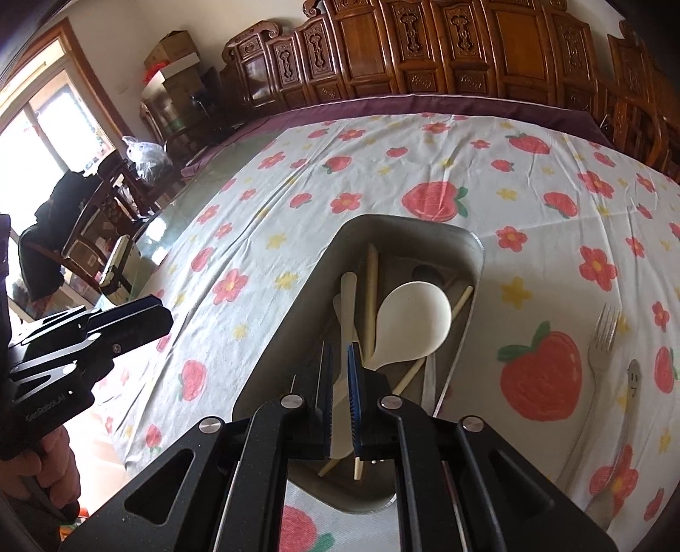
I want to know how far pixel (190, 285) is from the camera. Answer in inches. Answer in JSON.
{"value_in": 13.8}
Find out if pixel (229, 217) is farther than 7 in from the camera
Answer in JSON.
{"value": true}
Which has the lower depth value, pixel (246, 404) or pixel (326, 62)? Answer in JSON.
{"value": "pixel (246, 404)"}
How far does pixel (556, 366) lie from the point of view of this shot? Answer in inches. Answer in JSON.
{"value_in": 5.8}
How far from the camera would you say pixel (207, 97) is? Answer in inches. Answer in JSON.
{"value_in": 46.1}
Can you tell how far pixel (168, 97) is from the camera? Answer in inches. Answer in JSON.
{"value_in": 43.2}
